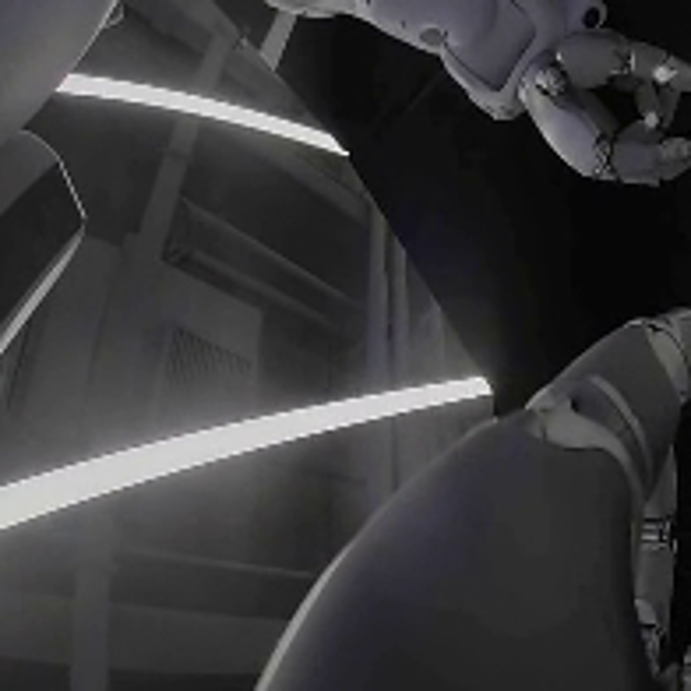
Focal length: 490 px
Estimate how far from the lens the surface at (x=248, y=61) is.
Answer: ~306.0 centimeters
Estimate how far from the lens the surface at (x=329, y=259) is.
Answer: ~289.9 centimeters
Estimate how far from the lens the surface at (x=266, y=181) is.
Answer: ~285.3 centimeters
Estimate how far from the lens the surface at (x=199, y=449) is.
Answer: ~147.6 centimeters
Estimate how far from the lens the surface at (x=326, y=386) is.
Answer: ~258.9 centimeters
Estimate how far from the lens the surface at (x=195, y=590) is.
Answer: ~188.0 centimeters
